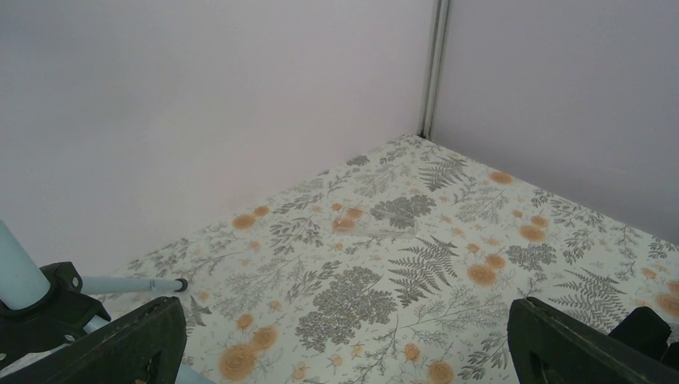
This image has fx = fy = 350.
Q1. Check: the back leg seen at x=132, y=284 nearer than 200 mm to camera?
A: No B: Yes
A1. A: No

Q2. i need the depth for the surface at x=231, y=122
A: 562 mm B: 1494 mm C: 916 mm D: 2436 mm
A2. A: 562 mm

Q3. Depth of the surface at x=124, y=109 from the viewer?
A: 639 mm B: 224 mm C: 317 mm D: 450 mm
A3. D: 450 mm

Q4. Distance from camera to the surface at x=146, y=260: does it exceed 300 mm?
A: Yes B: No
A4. A: Yes

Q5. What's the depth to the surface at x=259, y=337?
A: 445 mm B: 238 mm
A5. A: 445 mm

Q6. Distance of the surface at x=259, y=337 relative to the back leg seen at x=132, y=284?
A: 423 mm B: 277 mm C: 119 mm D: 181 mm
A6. D: 181 mm

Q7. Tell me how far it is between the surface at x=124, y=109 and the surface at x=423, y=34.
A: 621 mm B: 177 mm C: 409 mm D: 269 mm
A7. A: 621 mm

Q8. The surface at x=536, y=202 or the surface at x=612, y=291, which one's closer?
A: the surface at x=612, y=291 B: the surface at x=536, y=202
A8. A: the surface at x=612, y=291

